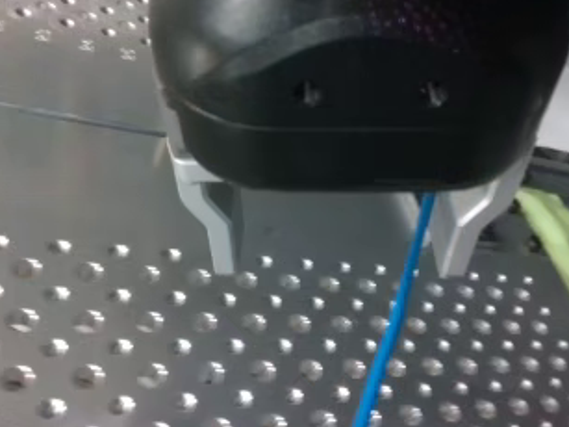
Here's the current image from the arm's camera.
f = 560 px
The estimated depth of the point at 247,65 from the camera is 3.0 inches.
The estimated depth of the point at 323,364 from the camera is 8.5 inches.
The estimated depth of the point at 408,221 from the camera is 11.8 inches.
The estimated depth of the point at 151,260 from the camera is 8.4 inches.
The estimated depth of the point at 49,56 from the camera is 10.5 inches.
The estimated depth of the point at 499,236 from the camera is 12.7 inches.
